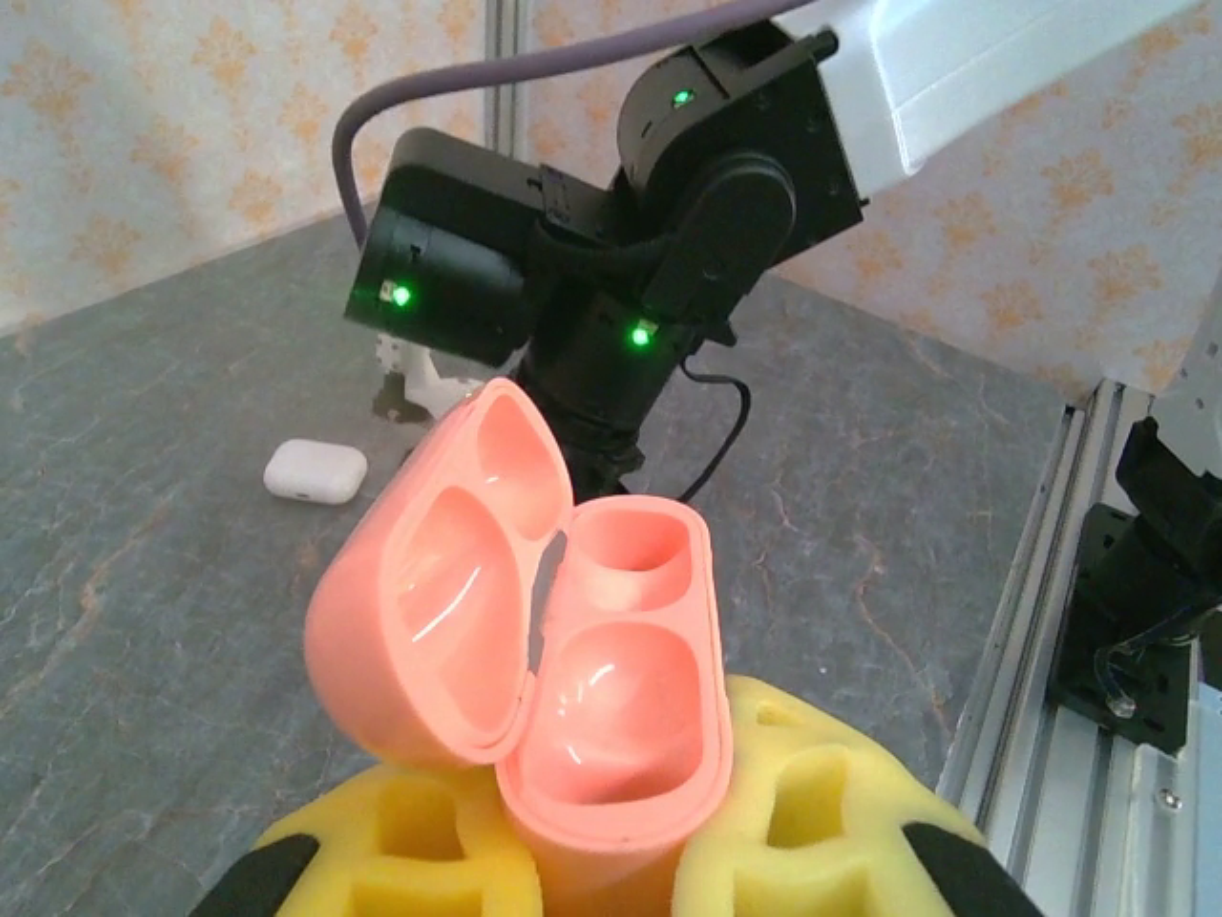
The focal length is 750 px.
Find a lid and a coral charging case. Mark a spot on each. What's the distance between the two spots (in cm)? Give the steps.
Lid: pixel (409, 673), depth ≈ 5.5 cm
Coral charging case: pixel (608, 746), depth ≈ 7.2 cm
Difference in the image plane ≈ 1.9 cm
Depth difference = 7.2 − 5.5 = 1.7 cm
Total distance = √(difference in the image plane² + depth difference²) = √(1.9² + 1.7²) = 2.5 cm
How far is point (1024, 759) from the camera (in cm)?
40.2
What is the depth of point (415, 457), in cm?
8.5
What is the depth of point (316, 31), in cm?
68.7
